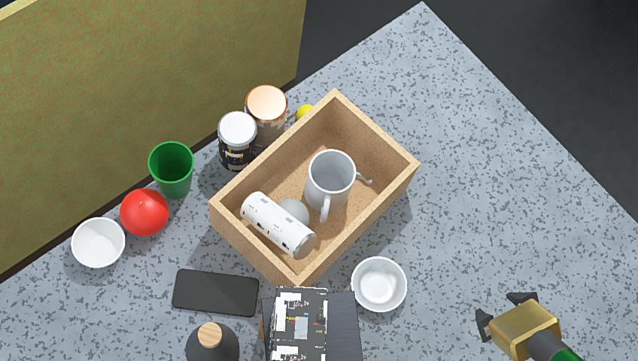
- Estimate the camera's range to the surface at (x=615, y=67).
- ~2.51 m
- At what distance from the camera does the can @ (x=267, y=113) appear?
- ~1.30 m
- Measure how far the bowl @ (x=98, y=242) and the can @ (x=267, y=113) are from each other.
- ~0.36 m
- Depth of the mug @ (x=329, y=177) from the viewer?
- ~1.38 m
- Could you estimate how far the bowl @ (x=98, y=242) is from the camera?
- ~1.29 m
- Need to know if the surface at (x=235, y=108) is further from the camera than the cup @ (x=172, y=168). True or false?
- true
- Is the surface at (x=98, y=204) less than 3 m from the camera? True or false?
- true
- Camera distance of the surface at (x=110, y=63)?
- ~1.61 m
